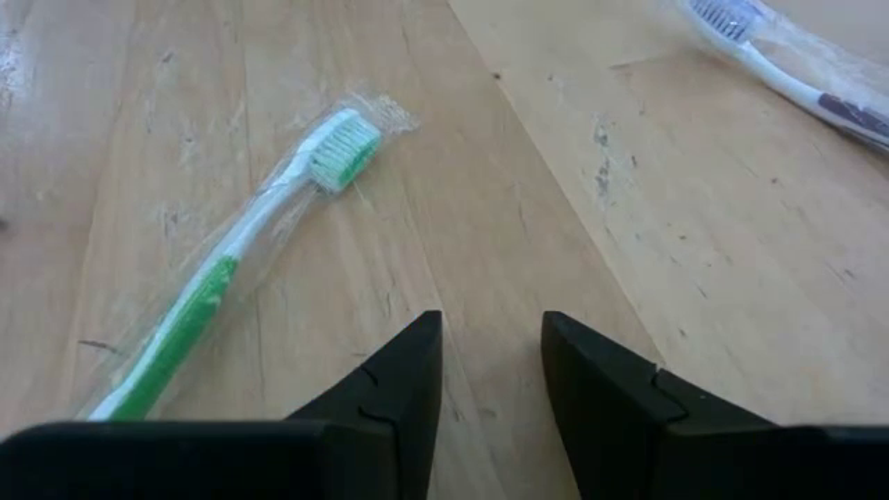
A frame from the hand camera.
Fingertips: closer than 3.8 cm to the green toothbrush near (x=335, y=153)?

No

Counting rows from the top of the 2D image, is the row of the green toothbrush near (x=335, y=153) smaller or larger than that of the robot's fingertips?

Smaller

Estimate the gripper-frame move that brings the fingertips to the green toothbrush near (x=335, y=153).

4.5 cm left, 3.6 cm up, 4.4 cm forward

